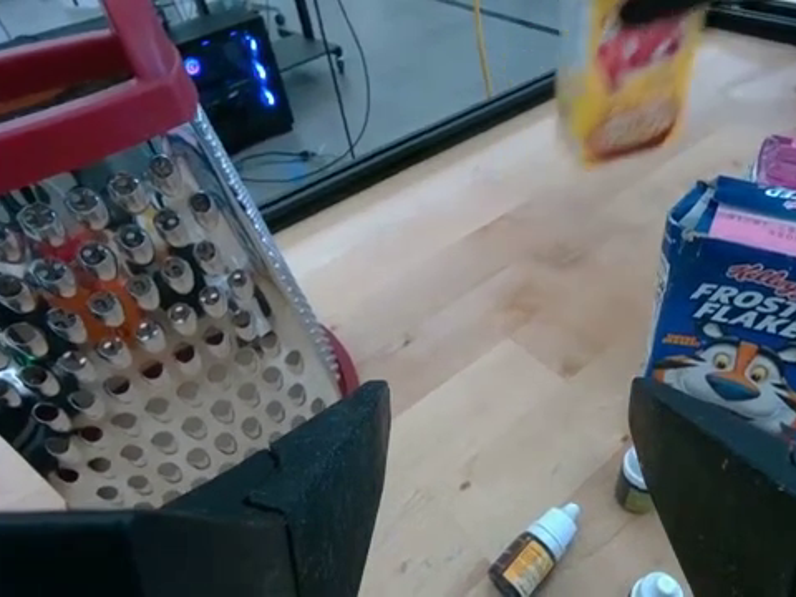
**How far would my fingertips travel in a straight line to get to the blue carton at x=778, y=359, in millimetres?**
roughly 153 mm

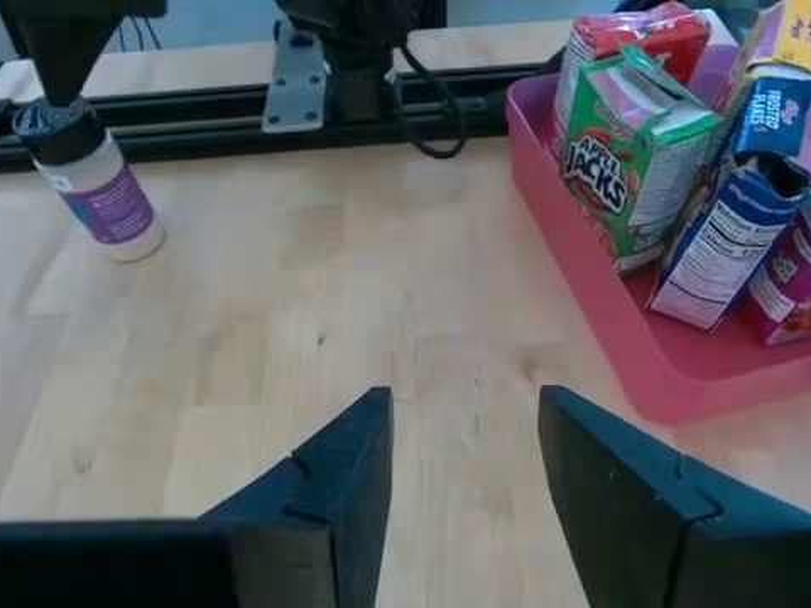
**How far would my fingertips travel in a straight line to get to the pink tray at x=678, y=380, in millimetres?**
roughly 183 mm

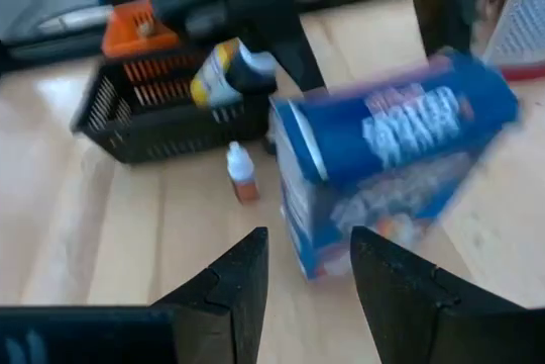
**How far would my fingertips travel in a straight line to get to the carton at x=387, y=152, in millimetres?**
roughly 38 mm

